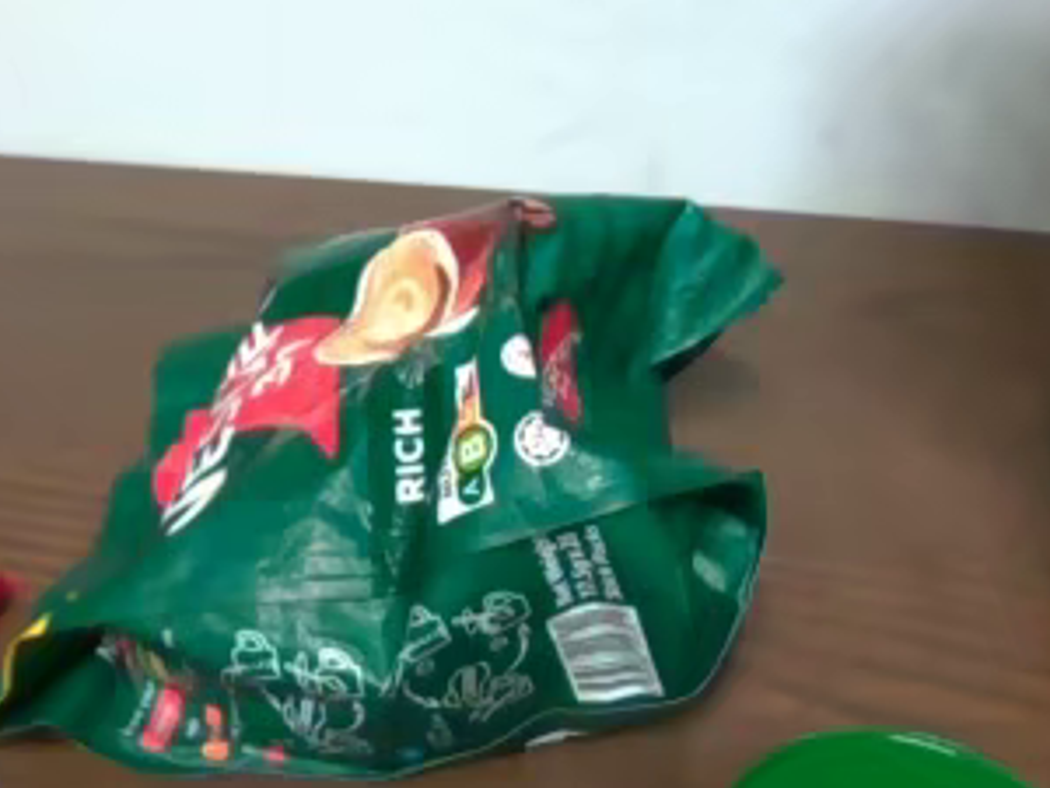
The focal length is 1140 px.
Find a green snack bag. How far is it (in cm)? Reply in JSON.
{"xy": [414, 576], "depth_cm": 27.2}
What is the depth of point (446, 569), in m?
0.27
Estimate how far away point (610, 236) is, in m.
0.35
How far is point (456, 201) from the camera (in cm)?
62.6
